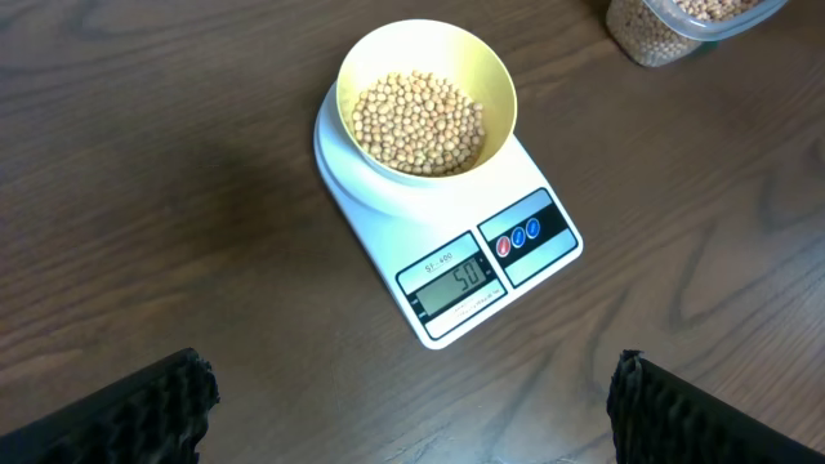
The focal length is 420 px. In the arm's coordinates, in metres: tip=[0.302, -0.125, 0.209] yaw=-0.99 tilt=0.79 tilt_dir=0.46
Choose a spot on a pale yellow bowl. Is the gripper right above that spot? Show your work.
Pale yellow bowl: pixel (422, 45)
Where the gripper would land: (377, 377)
Offset right in the image ~ 0.021 m
Offset up in the image ~ 0.227 m
Image right, in the arm's axes = (cos(yaw), sin(yaw)) = (cos(-0.99), sin(-0.99)) = (0.549, -0.836)
Image up, in the arm's axes = (-sin(yaw), cos(yaw)) = (0.836, 0.549)
Move = offset right * image right + offset up * image up = 0.021 * (0.549, -0.836) + 0.227 * (0.836, 0.549) = (0.201, 0.107) m
Target = tip + move = (0.302, -0.125) + (0.201, 0.107) = (0.503, -0.018) m
Distance to move = sqrt(0.201**2 + 0.107**2) = 0.228 m
Lined up (within 0.02 m)? 0.228 >= 0.02, so no
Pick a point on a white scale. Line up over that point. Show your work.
White scale: pixel (465, 240)
Where the gripper would land: (377, 377)
Offset right in the image ~ 0.061 m
Offset up in the image ~ 0.096 m
Image right, in the arm's axes = (cos(yaw), sin(yaw)) = (cos(-0.99), sin(-0.99)) = (0.549, -0.836)
Image up, in the arm's axes = (-sin(yaw), cos(yaw)) = (0.836, 0.549)
Move = offset right * image right + offset up * image up = 0.061 * (0.549, -0.836) + 0.096 * (0.836, 0.549) = (0.114, 0.002) m
Target = tip + move = (0.302, -0.125) + (0.114, 0.002) = (0.416, -0.123) m
Distance to move = sqrt(0.114**2 + 0.002**2) = 0.114 m
Lined up before moving (within 0.02 m)? 0.114 >= 0.02, so no
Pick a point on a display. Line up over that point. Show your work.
Display: pixel (462, 277)
Where the gripper would land: (377, 377)
Offset right in the image ~ 0.059 m
Offset up in the image ~ 0.069 m
Image right, in the arm's axes = (cos(yaw), sin(yaw)) = (cos(-0.99), sin(-0.99)) = (0.549, -0.836)
Image up, in the arm's axes = (-sin(yaw), cos(yaw)) = (0.836, 0.549)
Move = offset right * image right + offset up * image up = 0.059 * (0.549, -0.836) + 0.069 * (0.836, 0.549) = (0.090, -0.011) m
Target = tip + move = (0.302, -0.125) + (0.090, -0.011) = (0.392, -0.136) m
Distance to move = sqrt(0.090**2 + (-0.011)**2) = 0.091 m
Lined up before moving (within 0.02 m)? 0.091 >= 0.02, so no
